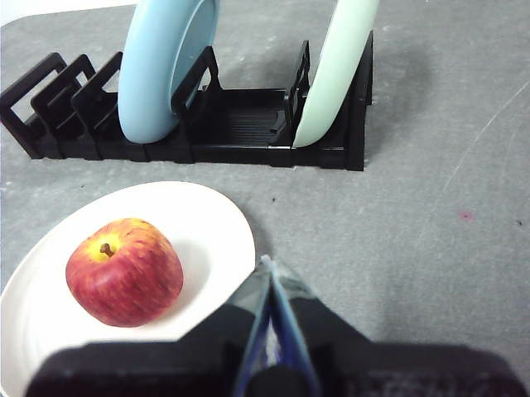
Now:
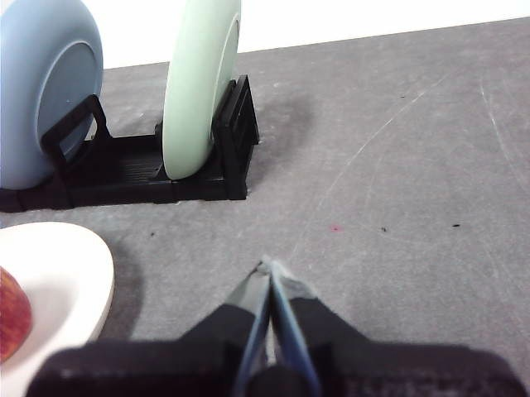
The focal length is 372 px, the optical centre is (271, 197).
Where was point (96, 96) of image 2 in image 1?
[211, 47]
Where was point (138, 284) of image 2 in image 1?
[268, 250]
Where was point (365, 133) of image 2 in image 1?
[495, 101]
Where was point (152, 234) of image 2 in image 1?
[274, 200]
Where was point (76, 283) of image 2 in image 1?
[213, 243]
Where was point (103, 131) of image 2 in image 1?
[215, 84]
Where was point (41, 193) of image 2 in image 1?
[166, 148]
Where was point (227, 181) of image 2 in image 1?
[347, 152]
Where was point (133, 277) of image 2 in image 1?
[263, 243]
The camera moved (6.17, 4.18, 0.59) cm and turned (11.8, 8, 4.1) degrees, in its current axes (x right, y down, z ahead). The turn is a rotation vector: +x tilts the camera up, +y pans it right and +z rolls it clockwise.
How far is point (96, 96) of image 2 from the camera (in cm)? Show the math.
Match in image 1: (211, 47)
Lens distortion: small
With the camera's turn undone = (211, 47) rotated by (-11.8, -8, -4.1) degrees = (153, 133)
Parallax in x = 153 - 96 = 57 px
Pixels from centre = 153 - 271 = -118 px
Depth = (focal length * move right - pixels from centre * move ahead) / parallax = (372 * 6.17 - (-118) * 0.59) / 57 = (2295.24 - (-69.62)) / 57 = 2364.86 / 57 = 41.5 cm
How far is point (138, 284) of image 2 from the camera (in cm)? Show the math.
Match in image 1: (268, 250)
Lens distortion: small
With the camera's turn undone = (268, 250) rotated by (-11.8, -8, -4.1) degrees = (221, 335)
Parallax in x = 221 - 138 = 83 px
Pixels from centre = 221 - 271 = -50 px
Depth = (focal length * move right - pixels from centre * move ahead) / parallax = (372 * 6.17 - (-50) * 0.59) / 83 = (2295.24 - (-29.5)) / 83 = 2324.74 / 83 = 28.0 cm
